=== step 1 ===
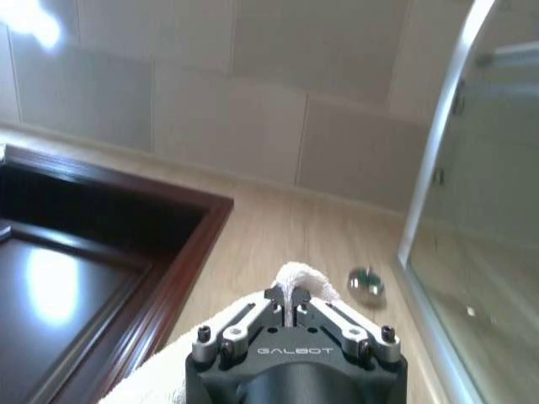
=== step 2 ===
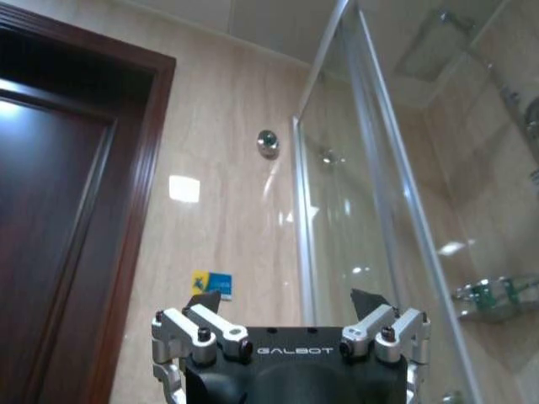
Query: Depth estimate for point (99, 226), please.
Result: about 90.1 centimetres
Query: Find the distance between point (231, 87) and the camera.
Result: about 120.4 centimetres
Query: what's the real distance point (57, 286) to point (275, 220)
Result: about 68.8 centimetres
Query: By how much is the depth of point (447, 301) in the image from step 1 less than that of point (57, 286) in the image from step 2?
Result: 19.7 centimetres
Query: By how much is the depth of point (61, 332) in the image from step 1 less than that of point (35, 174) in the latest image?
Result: 31.2 centimetres
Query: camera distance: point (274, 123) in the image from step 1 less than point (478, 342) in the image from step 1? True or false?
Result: false
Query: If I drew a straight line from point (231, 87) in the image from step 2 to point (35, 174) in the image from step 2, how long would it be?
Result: about 74.9 centimetres
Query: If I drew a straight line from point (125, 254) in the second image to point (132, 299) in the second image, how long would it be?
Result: about 10.1 centimetres
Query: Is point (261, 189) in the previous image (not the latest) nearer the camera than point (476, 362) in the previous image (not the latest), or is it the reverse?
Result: point (476, 362) in the previous image (not the latest)
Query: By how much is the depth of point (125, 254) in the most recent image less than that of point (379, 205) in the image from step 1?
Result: 34.3 centimetres
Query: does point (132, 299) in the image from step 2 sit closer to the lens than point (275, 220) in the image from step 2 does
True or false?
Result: true
